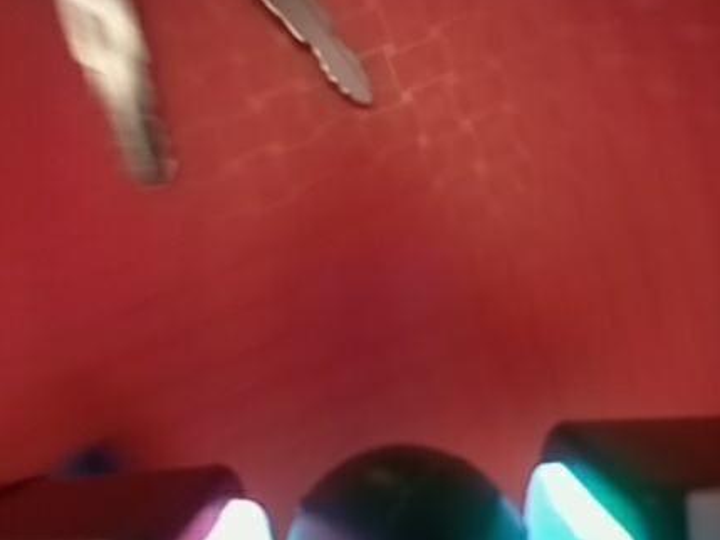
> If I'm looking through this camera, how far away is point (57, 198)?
4.4 inches
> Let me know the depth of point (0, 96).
4.3 inches
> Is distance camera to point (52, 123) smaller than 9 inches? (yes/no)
Yes
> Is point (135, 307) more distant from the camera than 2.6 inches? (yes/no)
Yes
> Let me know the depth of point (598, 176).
4.4 inches
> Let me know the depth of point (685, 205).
4.4 inches
